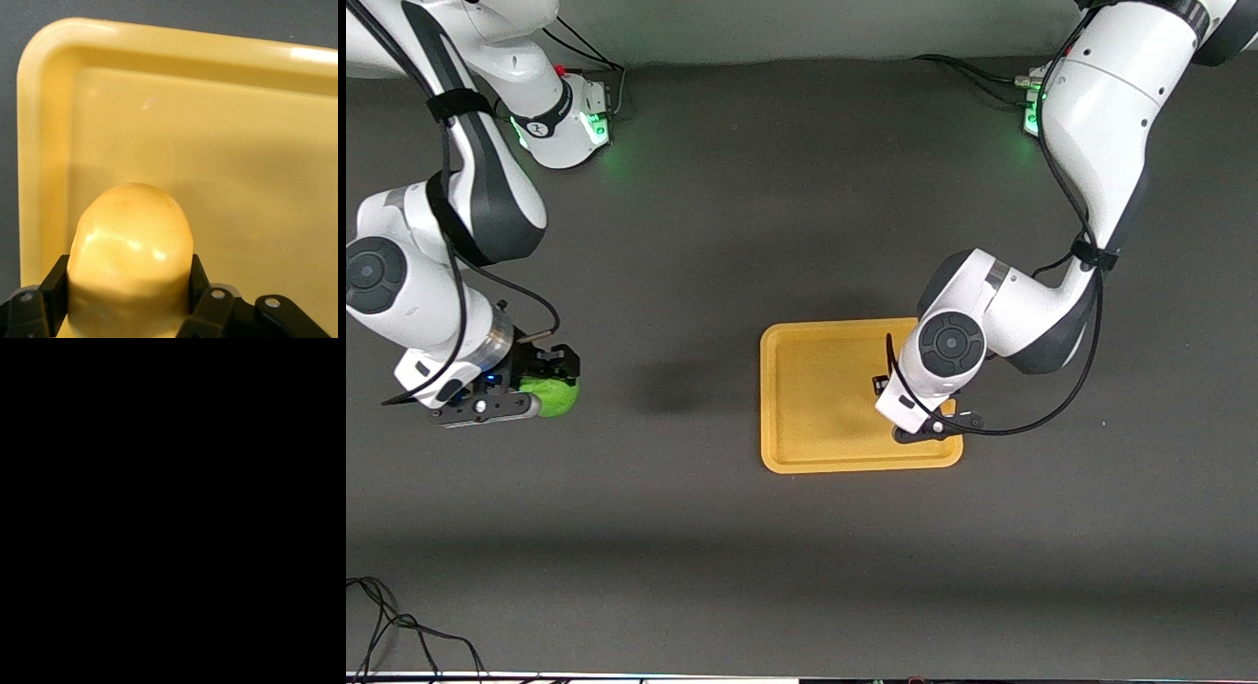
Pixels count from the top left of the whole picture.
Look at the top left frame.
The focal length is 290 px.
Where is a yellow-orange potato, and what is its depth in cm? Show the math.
Position in the image: (131, 254)
Edges: (67, 265), (191, 265)
Size in the image = 191 − 67 = 124 px
True size ≈ 5.6 cm
Depth = focal length × true size ÷ size in the image = 290 × 5.6 ÷ 124 = 13.1 cm
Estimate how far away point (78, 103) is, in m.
0.193
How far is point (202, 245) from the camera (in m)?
0.219
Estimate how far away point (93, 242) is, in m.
0.124
